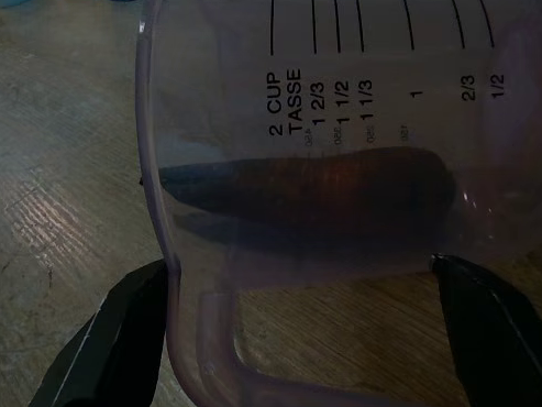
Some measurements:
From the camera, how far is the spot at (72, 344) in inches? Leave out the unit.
2.9
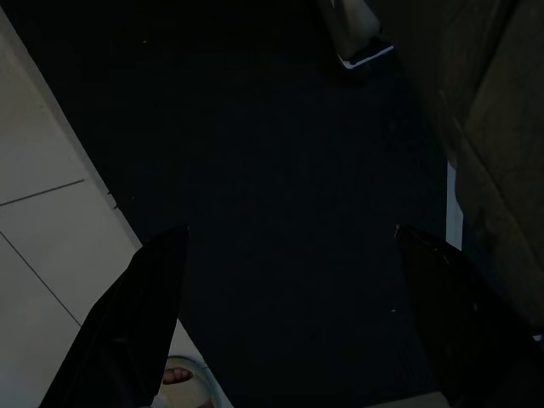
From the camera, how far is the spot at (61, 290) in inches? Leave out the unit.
26.4
